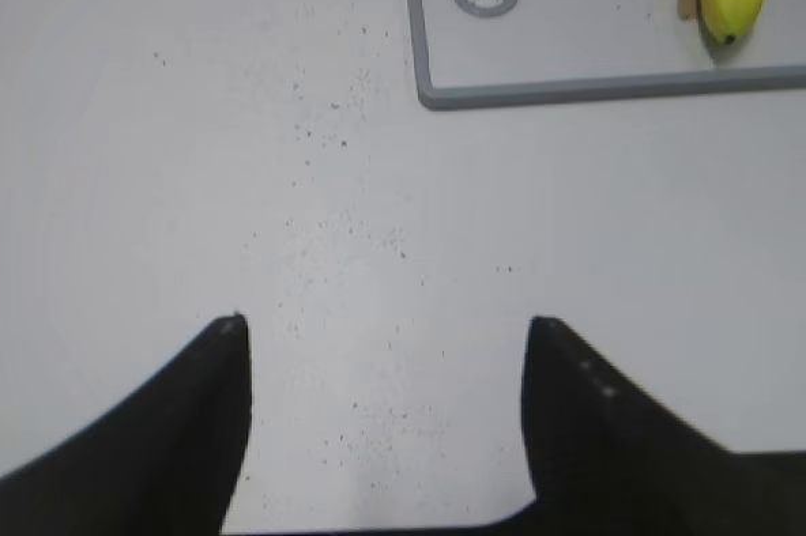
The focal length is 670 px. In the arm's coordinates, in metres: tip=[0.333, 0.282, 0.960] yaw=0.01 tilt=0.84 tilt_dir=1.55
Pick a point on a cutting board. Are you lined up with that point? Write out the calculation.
Cutting board: at (590, 18)
Where the gripper would land if lowered vertically: (364, 469)
Gap right in the picture: about 0.129 m
Gap up in the picture: about 0.247 m
Picture right, in the arm's axes = (cos(yaw), sin(yaw)) = (cos(0.01), sin(0.01)) = (1.000, 0.010)
Picture up, in the arm's axes = (-sin(yaw), cos(yaw)) = (-0.010, 1.000)
Move = gap right * picture right + gap up * picture up = 0.129 * (1.000, 0.010) + 0.247 * (-0.010, 1.000) = (0.127, 0.248) m
New position = tip + move = (0.333, 0.282) + (0.127, 0.248) = (0.460, 0.530) m
Length of the move = sqrt(0.127^2 + 0.248^2) = 0.279 m
Lined up (within 0.02 m)? 0.279 >= 0.02, so no
